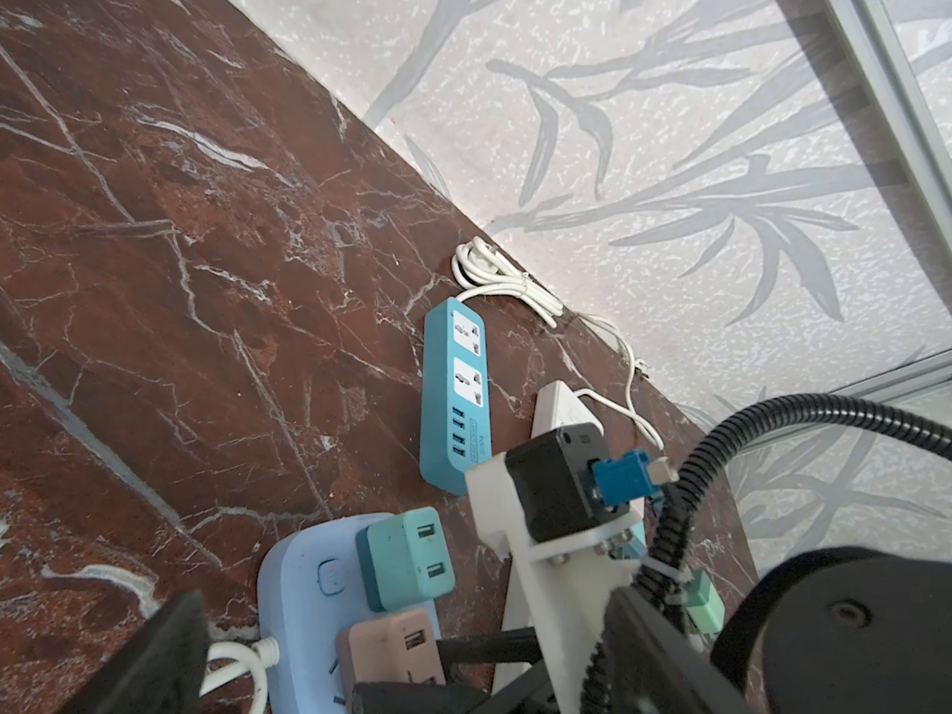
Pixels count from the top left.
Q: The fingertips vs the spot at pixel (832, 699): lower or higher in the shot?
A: Higher.
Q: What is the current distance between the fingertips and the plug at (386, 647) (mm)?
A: 154 mm.
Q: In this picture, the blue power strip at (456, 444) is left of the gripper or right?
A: Right.
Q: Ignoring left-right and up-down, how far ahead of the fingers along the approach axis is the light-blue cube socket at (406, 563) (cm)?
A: 11.6 cm.
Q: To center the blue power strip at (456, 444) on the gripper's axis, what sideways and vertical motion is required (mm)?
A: 41 mm right, then 153 mm down.
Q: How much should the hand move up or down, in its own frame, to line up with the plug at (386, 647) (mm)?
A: 131 mm down.
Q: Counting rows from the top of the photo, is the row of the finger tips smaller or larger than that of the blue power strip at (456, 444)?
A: Larger.
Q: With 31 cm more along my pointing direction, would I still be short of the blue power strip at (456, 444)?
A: No.
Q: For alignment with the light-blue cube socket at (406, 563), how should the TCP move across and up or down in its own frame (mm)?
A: 2 mm right, then 123 mm down.
